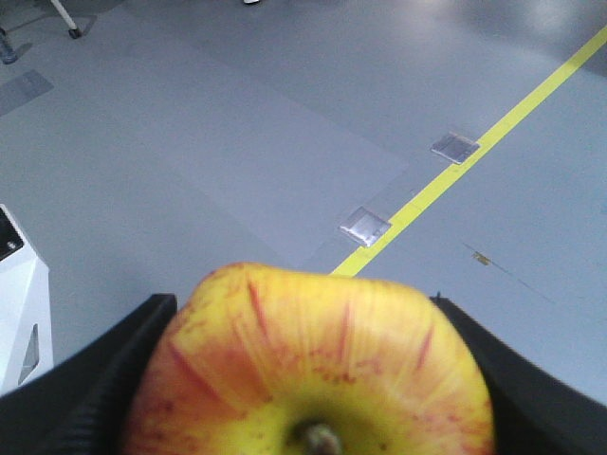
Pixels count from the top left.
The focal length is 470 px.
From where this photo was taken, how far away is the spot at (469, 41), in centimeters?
The camera sees the spot at (469, 41) at a depth of 197.6 centimeters.
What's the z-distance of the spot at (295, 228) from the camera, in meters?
The camera sees the spot at (295, 228) at a depth of 1.430 meters.
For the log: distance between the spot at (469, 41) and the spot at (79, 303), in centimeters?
The vector from the spot at (469, 41) to the spot at (79, 303) has a length of 177.1 centimeters.
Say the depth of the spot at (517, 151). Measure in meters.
The camera is separated from the spot at (517, 151) by 1.527 meters.
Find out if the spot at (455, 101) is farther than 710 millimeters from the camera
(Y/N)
Y
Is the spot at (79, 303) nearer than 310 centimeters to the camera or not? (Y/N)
Y
